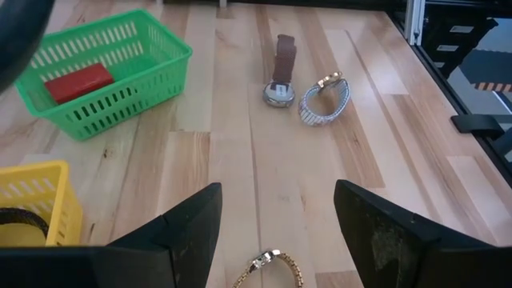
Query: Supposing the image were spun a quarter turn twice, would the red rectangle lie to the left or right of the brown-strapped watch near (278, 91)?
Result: right
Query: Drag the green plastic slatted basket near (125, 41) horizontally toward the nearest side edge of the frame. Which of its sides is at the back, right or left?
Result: right
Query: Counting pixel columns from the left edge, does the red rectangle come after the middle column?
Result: no
